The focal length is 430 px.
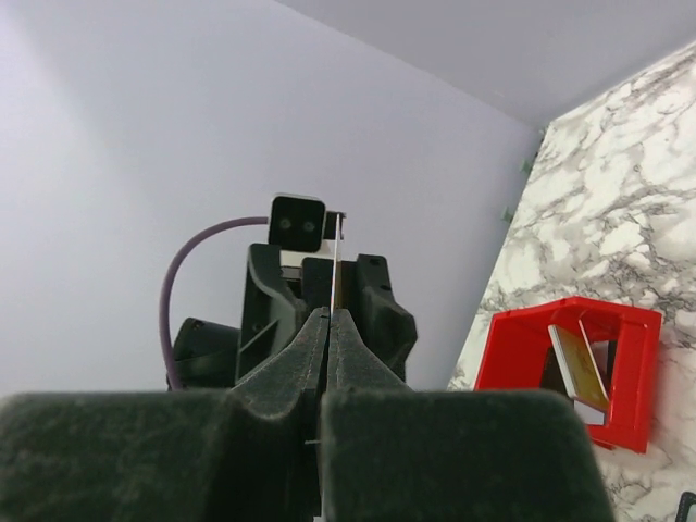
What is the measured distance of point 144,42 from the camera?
70.0 cm

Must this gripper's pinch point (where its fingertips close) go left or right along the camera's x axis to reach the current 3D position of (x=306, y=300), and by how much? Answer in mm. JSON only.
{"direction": "left", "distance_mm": 24}

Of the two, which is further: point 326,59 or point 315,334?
point 326,59

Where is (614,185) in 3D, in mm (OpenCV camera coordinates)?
(332, -99, 531)

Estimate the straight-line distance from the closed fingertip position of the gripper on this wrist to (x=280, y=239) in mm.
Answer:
188

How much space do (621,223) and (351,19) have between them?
1.788 feet

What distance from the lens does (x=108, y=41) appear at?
2.259ft

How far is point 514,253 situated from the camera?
69.8cm

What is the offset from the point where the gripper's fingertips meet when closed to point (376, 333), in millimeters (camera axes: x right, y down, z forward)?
(19, 17, 73)

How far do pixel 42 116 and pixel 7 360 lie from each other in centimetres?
38.1

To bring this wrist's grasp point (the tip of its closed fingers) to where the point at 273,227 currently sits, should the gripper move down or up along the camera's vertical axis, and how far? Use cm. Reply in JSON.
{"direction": "up", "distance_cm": 4.7}

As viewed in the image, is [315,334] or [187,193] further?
[187,193]

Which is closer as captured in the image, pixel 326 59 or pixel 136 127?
pixel 136 127

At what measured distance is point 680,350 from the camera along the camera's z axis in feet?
1.191

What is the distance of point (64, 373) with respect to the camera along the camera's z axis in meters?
0.659

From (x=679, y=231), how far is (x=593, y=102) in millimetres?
335

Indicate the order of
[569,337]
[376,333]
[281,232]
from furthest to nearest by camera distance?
[569,337] → [281,232] → [376,333]

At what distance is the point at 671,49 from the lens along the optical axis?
21.39 inches

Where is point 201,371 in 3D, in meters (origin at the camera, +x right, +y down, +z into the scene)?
(-0.114, 0.082, 0.323)

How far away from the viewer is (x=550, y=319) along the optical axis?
445mm

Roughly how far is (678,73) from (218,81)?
663 mm

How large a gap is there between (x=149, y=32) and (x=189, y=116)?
0.155 meters

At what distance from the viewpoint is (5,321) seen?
639 millimetres

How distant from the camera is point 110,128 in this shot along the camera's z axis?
0.683 metres

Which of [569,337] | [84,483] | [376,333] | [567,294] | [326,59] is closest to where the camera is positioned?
[84,483]

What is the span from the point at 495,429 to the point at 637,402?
15.68 inches

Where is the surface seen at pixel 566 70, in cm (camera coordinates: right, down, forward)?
(33.2, -30.0, 65.2)
